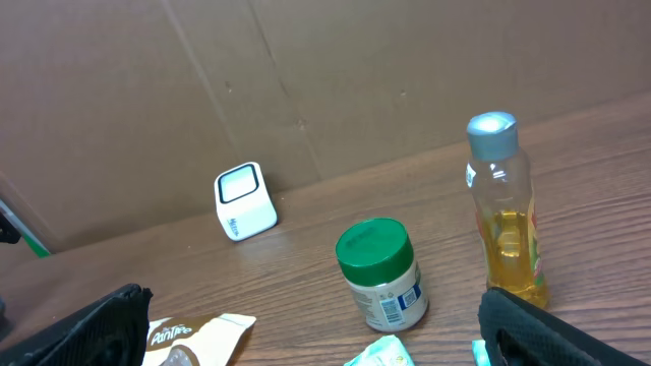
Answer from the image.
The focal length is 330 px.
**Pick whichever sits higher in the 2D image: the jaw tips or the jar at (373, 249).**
The jar at (373, 249) is higher in the 2D image.

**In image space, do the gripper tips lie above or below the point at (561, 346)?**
In the photo, the gripper tips are above the point at (561, 346).

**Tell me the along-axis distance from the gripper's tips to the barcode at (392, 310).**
That'd be 13.7 cm.

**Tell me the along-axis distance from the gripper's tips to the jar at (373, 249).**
That'd be 15.6 cm.

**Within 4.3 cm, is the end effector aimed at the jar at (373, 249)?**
no

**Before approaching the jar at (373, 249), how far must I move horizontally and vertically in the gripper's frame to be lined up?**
You'd move 4.2 cm to the right and 9.5 cm down.

